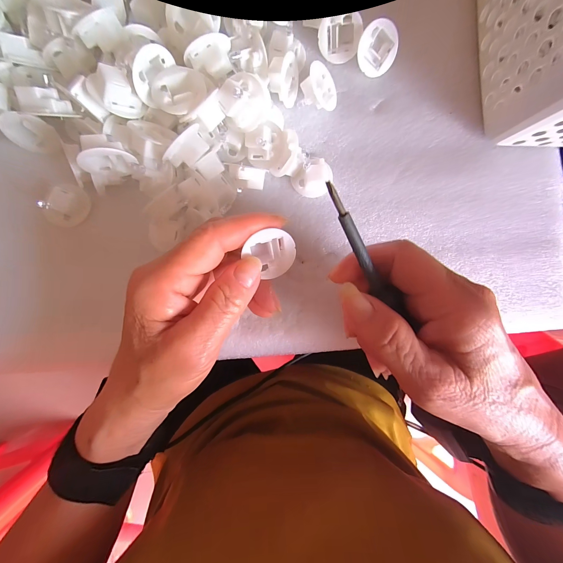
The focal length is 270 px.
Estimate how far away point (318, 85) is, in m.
0.198
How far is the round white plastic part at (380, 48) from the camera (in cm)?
20.8
